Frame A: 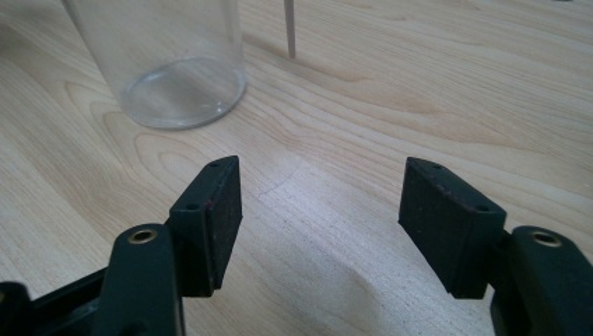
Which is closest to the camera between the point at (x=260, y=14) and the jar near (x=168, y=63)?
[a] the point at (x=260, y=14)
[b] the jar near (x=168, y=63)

b

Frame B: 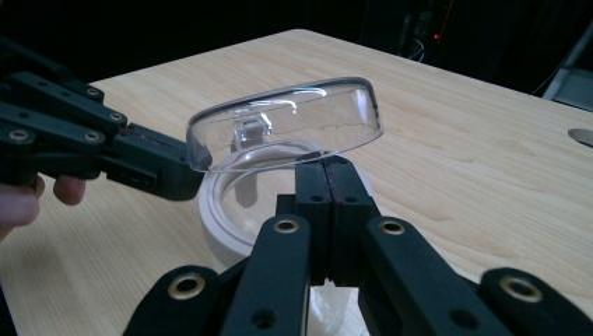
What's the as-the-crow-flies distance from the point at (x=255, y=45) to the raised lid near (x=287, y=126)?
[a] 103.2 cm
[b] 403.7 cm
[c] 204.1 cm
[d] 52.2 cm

d

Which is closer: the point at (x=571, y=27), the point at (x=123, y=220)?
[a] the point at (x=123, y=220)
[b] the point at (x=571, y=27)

a

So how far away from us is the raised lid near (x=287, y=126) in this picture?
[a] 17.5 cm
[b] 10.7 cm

b

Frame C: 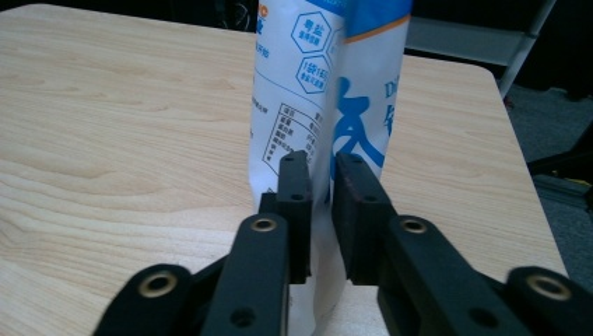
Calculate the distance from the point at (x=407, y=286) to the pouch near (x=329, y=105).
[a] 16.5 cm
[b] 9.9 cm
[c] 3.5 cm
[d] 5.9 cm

d

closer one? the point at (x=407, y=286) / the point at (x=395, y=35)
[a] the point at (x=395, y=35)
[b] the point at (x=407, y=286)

b

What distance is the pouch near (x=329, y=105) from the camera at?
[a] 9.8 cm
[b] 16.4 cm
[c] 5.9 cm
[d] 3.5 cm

a

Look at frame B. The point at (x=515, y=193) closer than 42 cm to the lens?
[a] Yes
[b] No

a

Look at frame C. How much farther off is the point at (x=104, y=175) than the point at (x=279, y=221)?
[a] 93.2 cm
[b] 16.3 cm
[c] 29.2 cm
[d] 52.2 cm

b

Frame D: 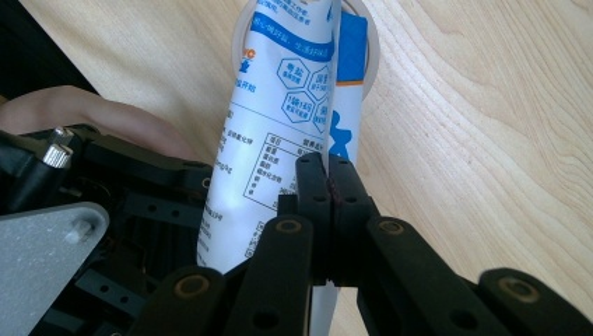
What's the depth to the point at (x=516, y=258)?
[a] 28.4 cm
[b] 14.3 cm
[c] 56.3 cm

a

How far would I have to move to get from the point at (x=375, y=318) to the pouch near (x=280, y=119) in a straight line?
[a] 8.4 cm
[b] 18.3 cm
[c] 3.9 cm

a

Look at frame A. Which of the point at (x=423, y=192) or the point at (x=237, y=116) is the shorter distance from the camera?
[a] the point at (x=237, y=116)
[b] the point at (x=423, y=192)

b

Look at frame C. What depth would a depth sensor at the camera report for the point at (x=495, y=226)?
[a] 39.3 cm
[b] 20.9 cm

b

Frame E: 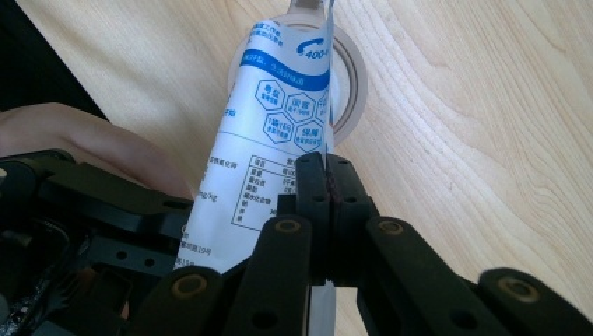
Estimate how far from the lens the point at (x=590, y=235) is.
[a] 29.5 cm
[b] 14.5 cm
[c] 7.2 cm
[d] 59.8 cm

a

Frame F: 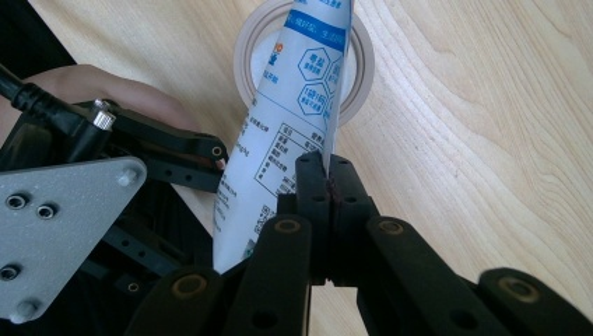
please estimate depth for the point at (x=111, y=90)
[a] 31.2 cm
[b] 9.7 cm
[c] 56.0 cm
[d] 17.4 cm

d

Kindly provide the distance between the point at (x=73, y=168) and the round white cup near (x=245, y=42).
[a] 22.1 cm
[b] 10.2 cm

b

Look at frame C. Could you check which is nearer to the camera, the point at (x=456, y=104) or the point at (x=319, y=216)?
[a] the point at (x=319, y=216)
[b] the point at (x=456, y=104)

a

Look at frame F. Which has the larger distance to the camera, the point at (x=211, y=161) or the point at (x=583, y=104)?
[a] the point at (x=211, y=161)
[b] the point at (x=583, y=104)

b

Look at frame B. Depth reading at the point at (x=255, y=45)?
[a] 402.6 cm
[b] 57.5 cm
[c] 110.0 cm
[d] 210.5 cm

b

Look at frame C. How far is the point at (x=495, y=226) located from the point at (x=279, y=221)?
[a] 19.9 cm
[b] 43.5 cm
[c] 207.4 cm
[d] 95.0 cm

a

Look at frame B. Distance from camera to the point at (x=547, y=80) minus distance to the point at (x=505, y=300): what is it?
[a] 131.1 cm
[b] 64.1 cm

a

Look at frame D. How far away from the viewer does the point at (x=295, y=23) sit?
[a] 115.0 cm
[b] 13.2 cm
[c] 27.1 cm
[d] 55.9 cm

b

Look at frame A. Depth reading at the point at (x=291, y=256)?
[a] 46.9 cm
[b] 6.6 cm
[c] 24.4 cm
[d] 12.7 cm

d

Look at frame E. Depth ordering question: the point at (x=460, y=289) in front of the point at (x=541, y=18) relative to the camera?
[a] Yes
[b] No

a

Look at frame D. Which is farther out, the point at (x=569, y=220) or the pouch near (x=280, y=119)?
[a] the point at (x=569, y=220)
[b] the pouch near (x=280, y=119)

a

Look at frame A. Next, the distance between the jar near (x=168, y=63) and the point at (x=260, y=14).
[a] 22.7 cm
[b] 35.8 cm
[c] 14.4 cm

c

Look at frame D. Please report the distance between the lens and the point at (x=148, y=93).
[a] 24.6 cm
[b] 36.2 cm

a

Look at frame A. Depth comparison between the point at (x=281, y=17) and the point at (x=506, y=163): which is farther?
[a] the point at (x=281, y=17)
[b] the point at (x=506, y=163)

a

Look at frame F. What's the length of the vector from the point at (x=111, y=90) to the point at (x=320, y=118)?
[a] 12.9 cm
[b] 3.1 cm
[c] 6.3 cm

a

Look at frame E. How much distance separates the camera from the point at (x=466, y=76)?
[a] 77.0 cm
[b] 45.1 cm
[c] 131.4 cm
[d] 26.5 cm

d

